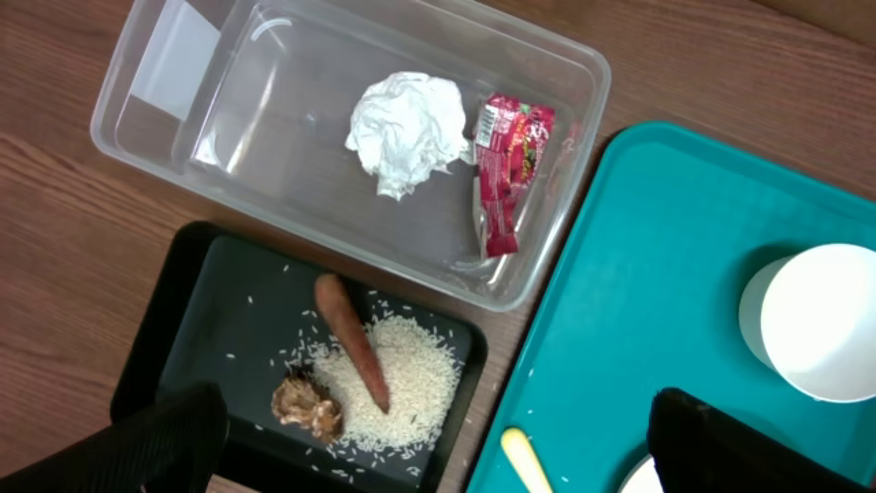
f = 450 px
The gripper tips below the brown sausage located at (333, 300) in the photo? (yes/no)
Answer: Yes.
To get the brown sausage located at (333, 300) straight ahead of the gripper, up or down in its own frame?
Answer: Move down.
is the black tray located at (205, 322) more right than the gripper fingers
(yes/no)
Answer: No
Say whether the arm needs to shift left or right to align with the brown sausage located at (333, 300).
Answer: I'm going with left.
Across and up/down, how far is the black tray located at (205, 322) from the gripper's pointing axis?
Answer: Move the gripper 20.8cm left and 16.0cm down.
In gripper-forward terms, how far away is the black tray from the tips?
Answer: Close to 25.2cm.
